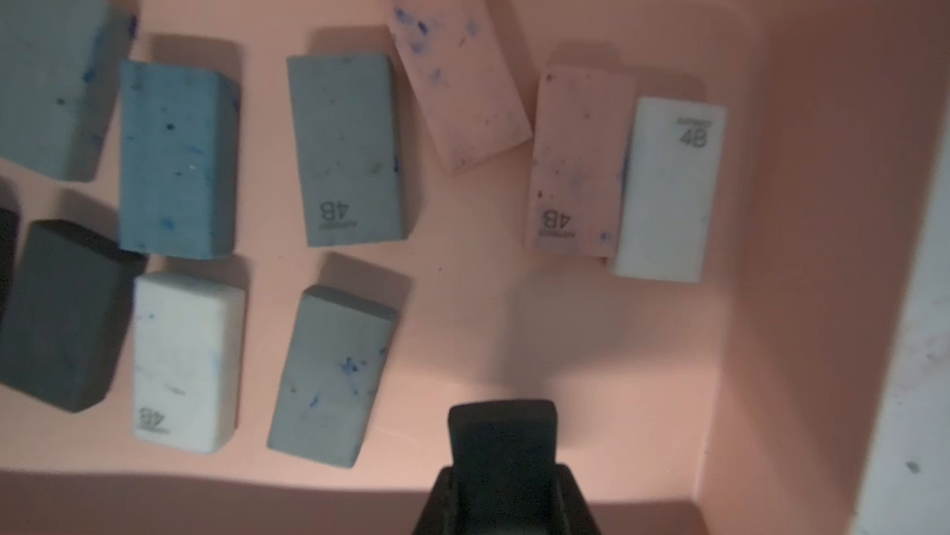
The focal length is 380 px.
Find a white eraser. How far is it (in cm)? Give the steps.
Location: (189, 313)
Endpoints: (180, 448), (191, 277)
Apparent size = sqrt((191 - 180)^2 + (448 - 277)^2) = 171 px
Actual size: about 4.6 cm
Distance from the camera = focal length * actual size / apparent size = 380 * 4.6 / 171 = 10.2 cm
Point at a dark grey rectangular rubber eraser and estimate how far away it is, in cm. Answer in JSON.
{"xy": [67, 308], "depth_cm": 10.2}
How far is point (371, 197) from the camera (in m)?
0.101
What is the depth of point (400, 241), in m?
0.111
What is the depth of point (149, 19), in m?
0.100
